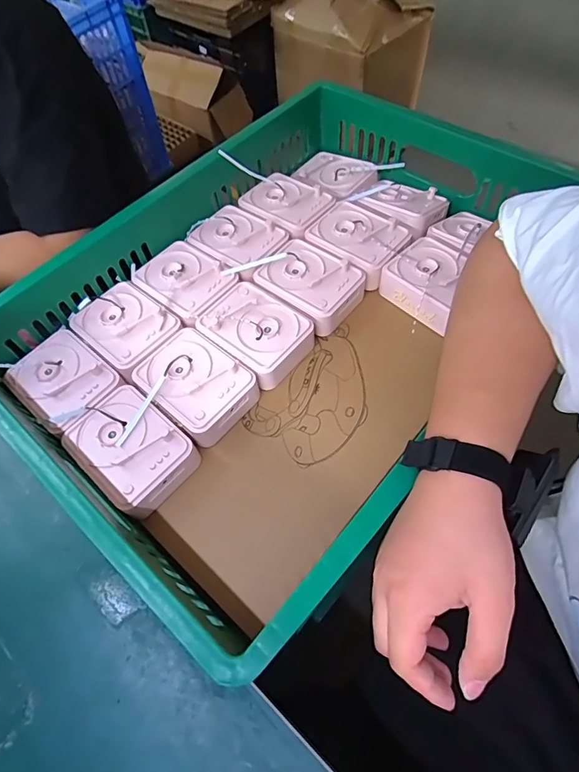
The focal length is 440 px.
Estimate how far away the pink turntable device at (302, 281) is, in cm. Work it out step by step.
Edges: (278, 251), (350, 312)
Real size ~ 12.6 cm
Size in the image = sqrt((350 - 278)**2 + (312 - 251)**2) = 94 px
Depth = focal length * real size / size in the image = 440 * 12.6 / 94 = 59.0 cm
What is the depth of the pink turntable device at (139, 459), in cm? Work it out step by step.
Edges: (89, 409), (172, 492)
Real size ~ 13.0 cm
Size in the image = sqrt((172 - 89)**2 + (492 - 409)**2) = 117 px
Depth = focal length * real size / size in the image = 440 * 13.0 / 117 = 48.9 cm
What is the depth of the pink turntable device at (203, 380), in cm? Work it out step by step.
Edges: (162, 346), (239, 419)
Real size ~ 12.6 cm
Size in the image = sqrt((239 - 162)**2 + (419 - 346)**2) = 106 px
Depth = focal length * real size / size in the image = 440 * 12.6 / 106 = 52.3 cm
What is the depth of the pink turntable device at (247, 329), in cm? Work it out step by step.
Edges: (223, 297), (296, 365)
Real size ~ 12.5 cm
Size in the image = sqrt((296 - 223)**2 + (365 - 297)**2) = 100 px
Depth = focal length * real size / size in the image = 440 * 12.5 / 100 = 55.0 cm
